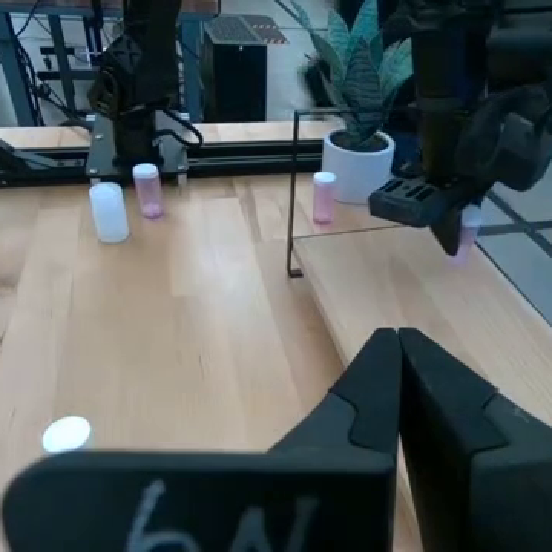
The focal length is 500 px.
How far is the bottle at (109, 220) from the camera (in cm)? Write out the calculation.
Real size ≈ 6.7 cm
Edge pixels: (104, 183), (113, 242)
Size in the image = √((113 − 104)² + (242 − 183)²) = 60 px
Depth = focal length × real size ÷ size in the image = 500 × 6.7 ÷ 60 = 55.8 cm
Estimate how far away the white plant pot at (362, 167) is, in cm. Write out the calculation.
Real size ≈ 9.2 cm
Edge pixels: (322, 167), (390, 167)
Size in the image = 390 − 322 = 68 px
Depth = focal length × real size ÷ size in the image = 500 × 9.2 ÷ 68 = 67.6 cm
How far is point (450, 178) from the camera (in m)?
0.415
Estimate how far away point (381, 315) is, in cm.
44.3
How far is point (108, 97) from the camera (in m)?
0.609
